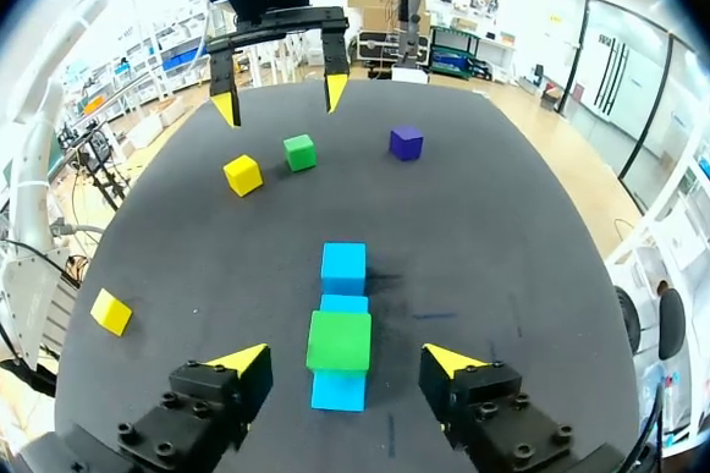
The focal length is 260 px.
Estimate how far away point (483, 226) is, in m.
0.239
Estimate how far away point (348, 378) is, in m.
0.135
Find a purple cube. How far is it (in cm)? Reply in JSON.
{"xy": [405, 137], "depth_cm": 27.7}
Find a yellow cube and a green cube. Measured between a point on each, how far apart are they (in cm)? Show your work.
Yellow cube: pixel (242, 172), depth ≈ 24.6 cm
Green cube: pixel (340, 335), depth ≈ 12.0 cm
Offset in the image plane ≈ 16.9 cm
Depth offset = 24.6 − 12.0 = 12.6 cm
Total distance = √(offset in the image plane² + depth offset²) = √(16.9² + 12.6²) = 21.1 cm
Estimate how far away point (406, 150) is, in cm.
28.8
